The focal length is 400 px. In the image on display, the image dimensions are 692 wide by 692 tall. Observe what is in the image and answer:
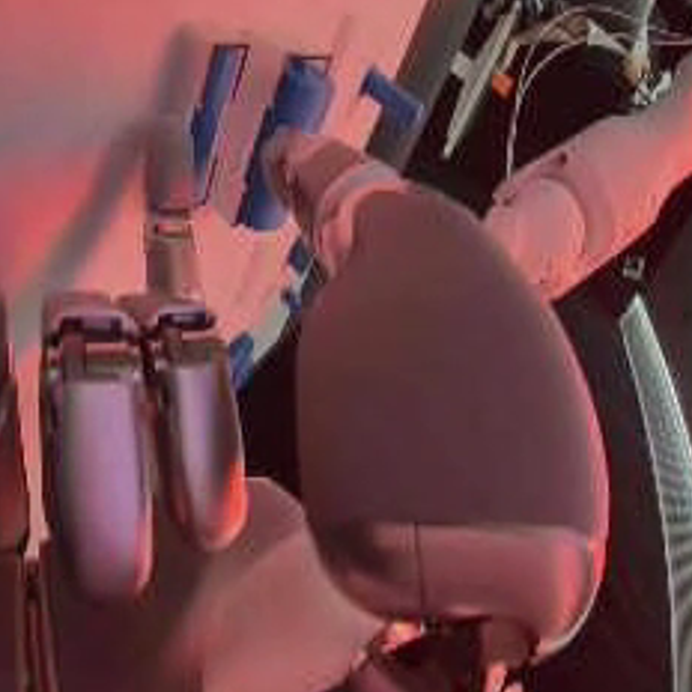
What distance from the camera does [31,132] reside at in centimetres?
7.2

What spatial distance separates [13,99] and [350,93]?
22.6 centimetres

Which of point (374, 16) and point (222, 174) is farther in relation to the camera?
point (374, 16)

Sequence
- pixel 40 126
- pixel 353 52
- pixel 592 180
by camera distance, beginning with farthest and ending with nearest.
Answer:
pixel 592 180 > pixel 353 52 > pixel 40 126

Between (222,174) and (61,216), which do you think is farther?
(222,174)

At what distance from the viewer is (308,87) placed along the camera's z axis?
5.51 inches

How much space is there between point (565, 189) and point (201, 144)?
15.23 inches

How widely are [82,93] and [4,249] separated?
43 millimetres

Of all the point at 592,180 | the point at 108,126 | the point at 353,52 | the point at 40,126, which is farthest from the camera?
the point at 592,180

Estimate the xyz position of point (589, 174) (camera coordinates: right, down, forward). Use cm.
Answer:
(26.2, -12.8, 37.5)

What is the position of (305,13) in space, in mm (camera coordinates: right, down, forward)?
(-13, -119, 155)

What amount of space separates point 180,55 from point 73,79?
0.130 ft

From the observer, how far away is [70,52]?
0.229ft

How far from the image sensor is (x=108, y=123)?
0.311 ft

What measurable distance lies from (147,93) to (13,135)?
0.150 feet

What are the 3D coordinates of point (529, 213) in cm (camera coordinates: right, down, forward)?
(18.9, -9.8, 38.3)

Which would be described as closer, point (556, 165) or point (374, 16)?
point (374, 16)

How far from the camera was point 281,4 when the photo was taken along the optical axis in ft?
0.44

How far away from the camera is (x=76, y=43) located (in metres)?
0.07

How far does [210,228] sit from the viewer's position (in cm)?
18.8

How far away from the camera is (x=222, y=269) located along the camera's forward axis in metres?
0.23

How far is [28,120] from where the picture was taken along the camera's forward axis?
0.07 m

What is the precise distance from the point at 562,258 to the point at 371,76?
0.849 feet
